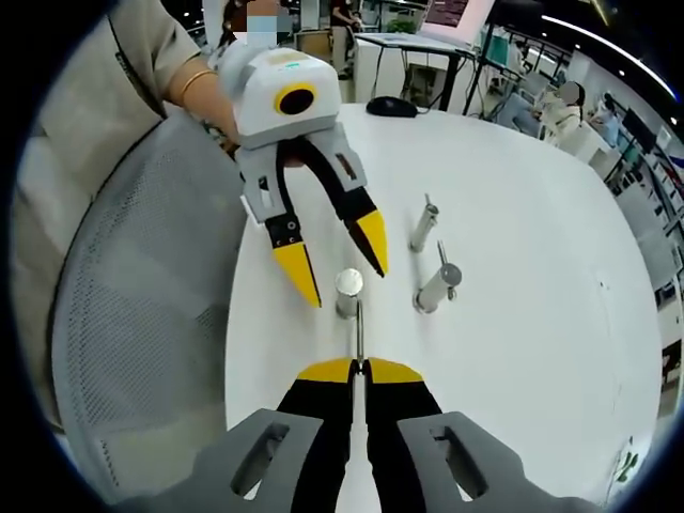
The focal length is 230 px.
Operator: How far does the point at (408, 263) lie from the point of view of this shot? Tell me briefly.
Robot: 23.5 cm from the camera.
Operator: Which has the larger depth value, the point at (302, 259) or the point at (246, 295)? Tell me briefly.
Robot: the point at (246, 295)
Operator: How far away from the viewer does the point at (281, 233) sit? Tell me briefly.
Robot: The point at (281, 233) sits about 14.3 cm away.
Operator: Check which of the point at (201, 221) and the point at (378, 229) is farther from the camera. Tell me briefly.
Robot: The point at (201, 221) lies farther out.
